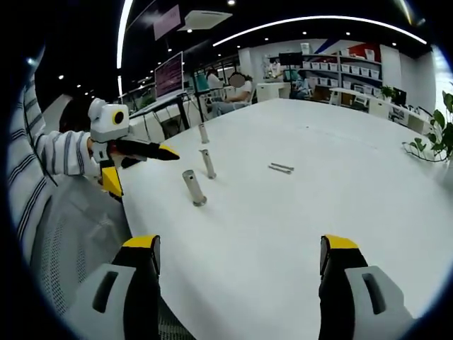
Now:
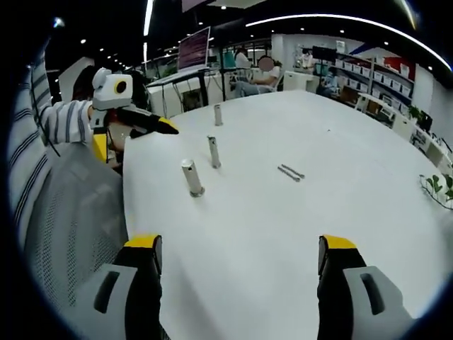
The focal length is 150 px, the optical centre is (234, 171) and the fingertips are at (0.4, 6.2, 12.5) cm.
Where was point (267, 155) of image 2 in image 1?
[256, 158]
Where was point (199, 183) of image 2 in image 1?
[201, 192]
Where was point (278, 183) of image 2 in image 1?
[271, 181]
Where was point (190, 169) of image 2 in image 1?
[191, 178]
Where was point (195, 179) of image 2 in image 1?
[197, 188]
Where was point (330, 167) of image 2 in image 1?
[315, 157]
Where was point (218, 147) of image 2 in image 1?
[210, 161]
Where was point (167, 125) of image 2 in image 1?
[166, 151]
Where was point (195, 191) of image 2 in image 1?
[198, 201]
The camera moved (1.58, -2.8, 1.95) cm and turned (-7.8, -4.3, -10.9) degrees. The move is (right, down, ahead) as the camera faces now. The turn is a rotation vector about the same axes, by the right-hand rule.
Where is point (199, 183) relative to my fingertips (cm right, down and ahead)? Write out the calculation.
In image 1: (201, 192)
Lens distortion: small
Corrected for the turn = (201, 192) rotated by (7.8, 4.3, 10.9) degrees = (211, 166)
Shift in y = 166 − 183 = -17 px
Pixels from centre = 166 − 171 = -5 px
Depth = (focal length × move down − pixels from centre × move ahead) / shift = (150 × (-2.8) − (-5) × 1.95) / (-17) = (-420 − (-9.75)) / (-17) = -410.25 / (-17) = 24.1 cm
Right of the camera = (x − centre x) × depth / focal length = (199 − 234) × 24.1 / 150 = -5.6 cm
Down from the camera = (y − centre y) × depth / focal length = (183 − 171) × 24.1 / 150 = 1.9 cm
Offset = (right, down, depth) − fingertips = (-5.6, 1.9, 24.1) − (0.4, 6.2, 12.5) = (-6.0, -4.3, 11.6) cm
Is that point where the fingertips would close? no
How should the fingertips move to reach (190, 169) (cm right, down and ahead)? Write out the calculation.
In image 1: (191, 178)
Lens distortion: small
Corrected for the turn = (191, 178) rotated by (7.8, 4.3, 10.9) degrees = (204, 151)
Shift in y = 151 − 169 = -18 px
Pixels from centre = 151 − 171 = -20 px
Depth = (focal length × move down − pixels from centre × move ahead) / shift = (150 × (-2.8) − (-20) × 1.95) / (-18) = (-420 − (-39)) / (-18) = -381 / (-18) = 21.2 cm
Right of the camera ≈ -6.5 cm
Down from the camera ≈ -0.3 cm
Offset = (right, down, depth) − fingertips = (-6.5, -0.3, 21.2) − (0.4, 6.2, 12.5) = (-6.9, -6.5, 8.7) cm
Is that point where the fingertips would close? no
